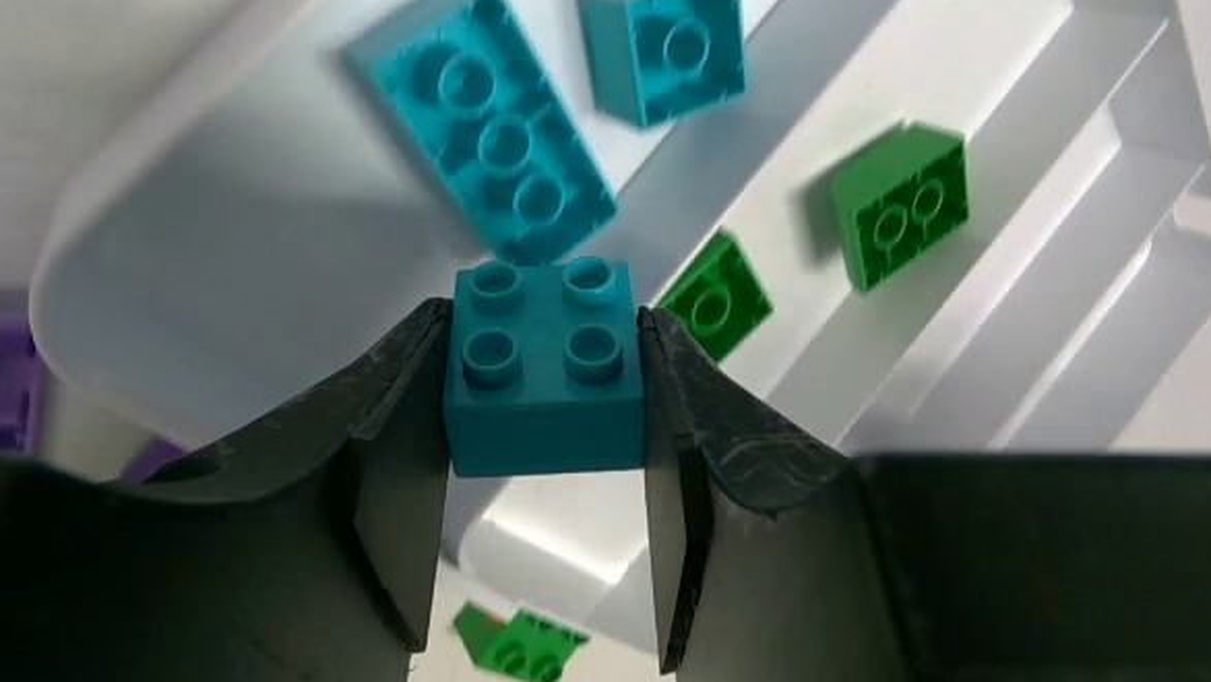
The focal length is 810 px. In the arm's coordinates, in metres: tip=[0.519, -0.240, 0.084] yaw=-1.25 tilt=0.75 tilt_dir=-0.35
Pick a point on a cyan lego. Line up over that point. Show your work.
Cyan lego: pixel (455, 65)
Going straight down, the gripper lands at: (438, 234)
Offset right in the picture ≈ -0.002 m
Offset up in the picture ≈ 0.043 m
Picture right, in the arm's axes = (cos(yaw), sin(yaw)) = (cos(-1.25), sin(-1.25)) = (0.315, -0.949)
Picture up, in the arm's axes = (-sin(yaw), cos(yaw)) = (0.949, 0.315)
Move = offset right × picture right + offset up × picture up = -0.002 × (0.315, -0.949) + 0.043 × (0.949, 0.315) = (0.040, 0.015) m
Target = tip + move = (0.519, -0.240) + (0.040, 0.015) = (0.559, -0.225) m
Distance to move = √(0.040² + 0.015²) = 0.043 m
Already lined up (within 0.02 m)? 0.043 ≥ 0.02, so no
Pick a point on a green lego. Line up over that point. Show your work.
Green lego: pixel (528, 649)
Going straight down, the gripper lands at: (438, 234)
Offset right in the picture ≈ 0.017 m
Offset up in the picture ≈ -0.131 m
Picture right, in the arm's axes = (cos(yaw), sin(yaw)) = (cos(-1.25), sin(-1.25)) = (0.315, -0.949)
Picture up, in the arm's axes = (-sin(yaw), cos(yaw)) = (0.949, 0.315)
Move = offset right × picture right + offset up × picture up = 0.017 × (0.315, -0.949) + (-0.131) × (0.949, 0.315) = (-0.119, -0.057) m
Target = tip + move = (0.519, -0.240) + (-0.119, -0.057) = (0.400, -0.297) m
Distance to move = √((-0.119)² + (-0.057)²) = 0.132 m
Already lined up (within 0.02 m)? 0.132 ≥ 0.02, so no
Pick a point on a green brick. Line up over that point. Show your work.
Green brick: pixel (899, 193)
Going straight down, the gripper lands at: (438, 234)
Offset right in the picture ≈ 0.138 m
Offset up in the picture ≈ -0.003 m
Picture right, in the arm's axes = (cos(yaw), sin(yaw)) = (cos(-1.25), sin(-1.25)) = (0.315, -0.949)
Picture up, in the arm's axes = (-sin(yaw), cos(yaw)) = (0.949, 0.315)
Move = offset right × picture right + offset up × picture up = 0.138 × (0.315, -0.949) + (-0.003) × (0.949, 0.315) = (0.041, -0.132) m
Target = tip + move = (0.519, -0.240) + (0.041, -0.132) = (0.560, -0.372) m
Distance to move = √(0.041² + (-0.132)²) = 0.138 m
Already lined up (within 0.02 m)? 0.138 ≥ 0.02, so no
